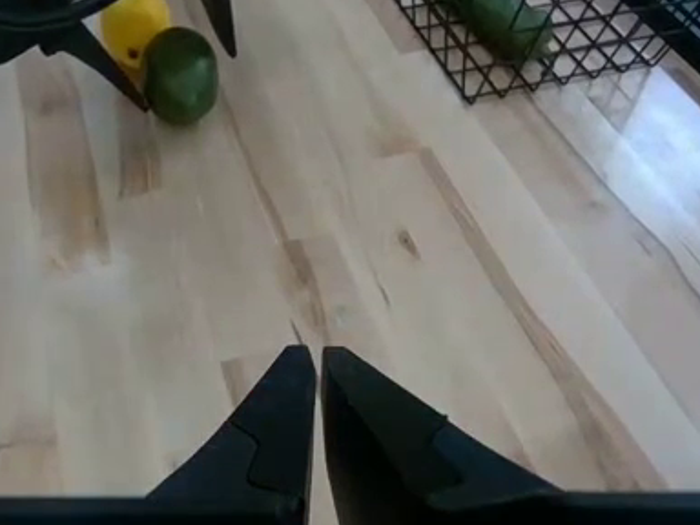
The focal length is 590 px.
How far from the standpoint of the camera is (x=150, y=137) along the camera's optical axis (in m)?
0.393

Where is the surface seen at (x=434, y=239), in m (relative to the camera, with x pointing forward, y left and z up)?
(0.369, -0.049, 0.014)

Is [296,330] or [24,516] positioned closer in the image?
[24,516]

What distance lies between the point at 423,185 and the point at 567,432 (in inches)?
6.70

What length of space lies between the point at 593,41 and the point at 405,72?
0.153 metres

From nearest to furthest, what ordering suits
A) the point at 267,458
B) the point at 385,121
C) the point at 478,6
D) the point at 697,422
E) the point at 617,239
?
the point at 267,458 → the point at 697,422 → the point at 617,239 → the point at 385,121 → the point at 478,6

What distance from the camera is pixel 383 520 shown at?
69 millimetres

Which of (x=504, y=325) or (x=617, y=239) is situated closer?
(x=504, y=325)

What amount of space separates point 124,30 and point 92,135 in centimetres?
7.9

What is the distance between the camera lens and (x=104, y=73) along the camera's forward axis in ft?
1.147

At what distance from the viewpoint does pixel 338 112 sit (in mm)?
425

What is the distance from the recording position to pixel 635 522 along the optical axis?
0.122 ft

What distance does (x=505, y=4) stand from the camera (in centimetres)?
45.5

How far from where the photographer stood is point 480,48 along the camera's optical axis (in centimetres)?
47.7

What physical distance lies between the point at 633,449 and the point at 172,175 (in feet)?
0.988

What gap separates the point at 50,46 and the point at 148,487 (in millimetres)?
242

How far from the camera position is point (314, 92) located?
0.434 metres

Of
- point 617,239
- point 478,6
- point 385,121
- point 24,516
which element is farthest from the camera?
point 478,6

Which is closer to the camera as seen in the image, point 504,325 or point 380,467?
point 380,467

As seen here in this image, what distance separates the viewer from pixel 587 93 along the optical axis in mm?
461

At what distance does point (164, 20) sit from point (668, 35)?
385 millimetres

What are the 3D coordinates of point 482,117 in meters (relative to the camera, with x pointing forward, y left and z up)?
(0.435, -0.090, 0.101)

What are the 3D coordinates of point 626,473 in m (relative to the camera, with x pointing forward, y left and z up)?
(0.302, -0.131, -0.101)
